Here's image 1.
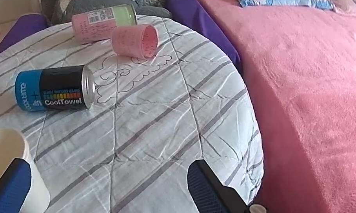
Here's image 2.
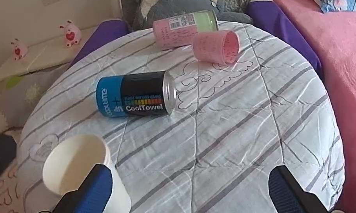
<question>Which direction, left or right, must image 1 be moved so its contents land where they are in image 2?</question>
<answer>right</answer>
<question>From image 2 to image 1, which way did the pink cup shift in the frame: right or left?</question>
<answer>left</answer>
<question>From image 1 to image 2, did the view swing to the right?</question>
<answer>no</answer>
